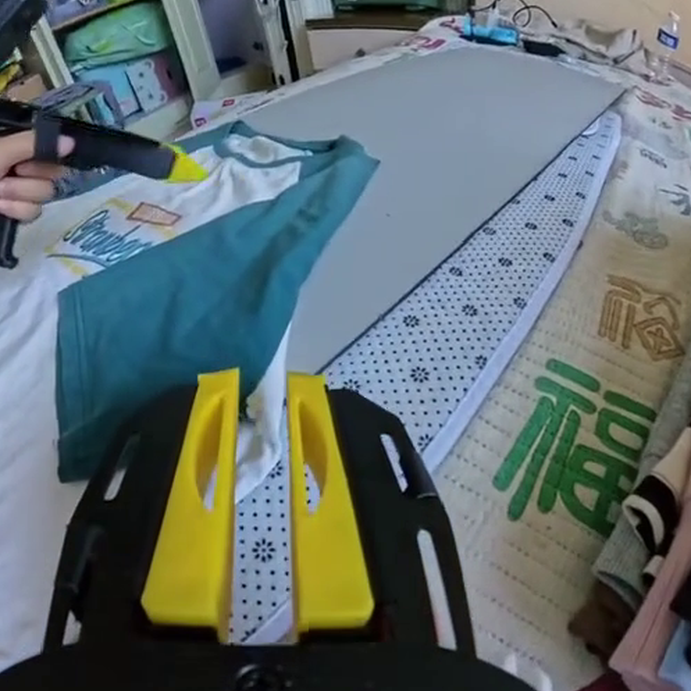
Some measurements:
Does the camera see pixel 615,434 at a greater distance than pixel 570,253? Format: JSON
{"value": false}

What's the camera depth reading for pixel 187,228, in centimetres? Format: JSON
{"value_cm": 43.1}

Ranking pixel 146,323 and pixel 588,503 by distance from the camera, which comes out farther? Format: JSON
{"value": "pixel 146,323"}

